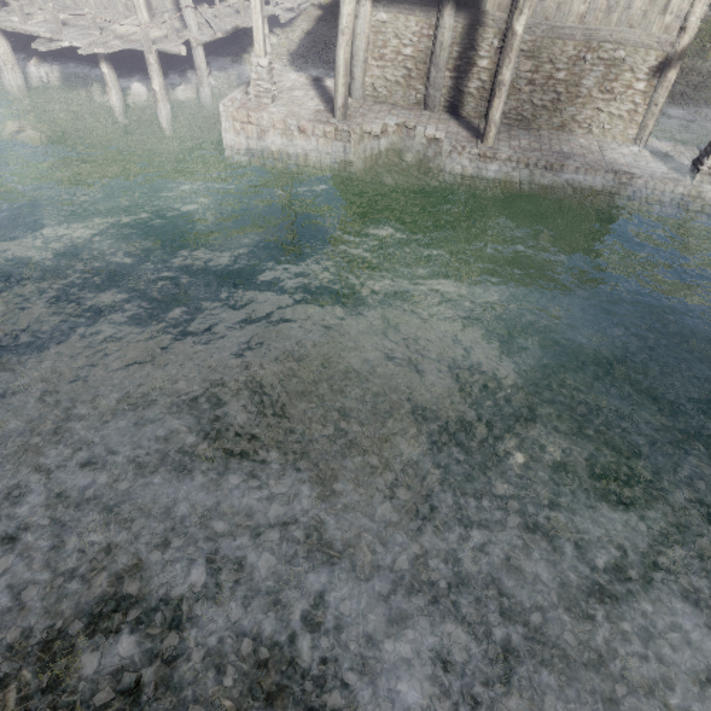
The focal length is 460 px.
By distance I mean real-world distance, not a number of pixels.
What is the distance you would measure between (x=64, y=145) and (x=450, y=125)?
12700 millimetres

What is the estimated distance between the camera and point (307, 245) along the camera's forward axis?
1172 cm

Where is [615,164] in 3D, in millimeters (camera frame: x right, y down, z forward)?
(8002, -5895, 13050)

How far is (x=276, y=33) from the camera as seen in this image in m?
20.7

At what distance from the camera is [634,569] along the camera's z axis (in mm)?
6228

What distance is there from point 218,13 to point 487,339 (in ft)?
54.8

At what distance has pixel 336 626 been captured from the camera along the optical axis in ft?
18.7

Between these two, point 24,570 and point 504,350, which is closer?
point 24,570

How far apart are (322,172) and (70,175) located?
7.52 m

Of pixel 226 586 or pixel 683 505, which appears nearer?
pixel 226 586

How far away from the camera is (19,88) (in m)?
18.0

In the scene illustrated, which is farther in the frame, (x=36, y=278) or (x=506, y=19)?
(x=506, y=19)

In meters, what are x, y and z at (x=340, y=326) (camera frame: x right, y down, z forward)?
(-0.28, -0.65, 9.63)

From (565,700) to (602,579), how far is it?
1585 millimetres

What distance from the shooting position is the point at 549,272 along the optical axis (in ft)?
36.4

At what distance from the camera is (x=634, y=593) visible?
602 centimetres

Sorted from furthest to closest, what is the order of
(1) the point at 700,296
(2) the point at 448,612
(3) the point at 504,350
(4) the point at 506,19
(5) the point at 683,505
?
(4) the point at 506,19 > (1) the point at 700,296 > (3) the point at 504,350 > (5) the point at 683,505 > (2) the point at 448,612

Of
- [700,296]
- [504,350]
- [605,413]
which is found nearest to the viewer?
[605,413]

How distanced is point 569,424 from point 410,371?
3011 mm

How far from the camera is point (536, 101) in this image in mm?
14051

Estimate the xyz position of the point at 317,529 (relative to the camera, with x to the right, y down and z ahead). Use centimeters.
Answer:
(-49, 239, 659)

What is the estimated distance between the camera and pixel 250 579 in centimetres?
609

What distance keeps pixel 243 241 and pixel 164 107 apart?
809 cm
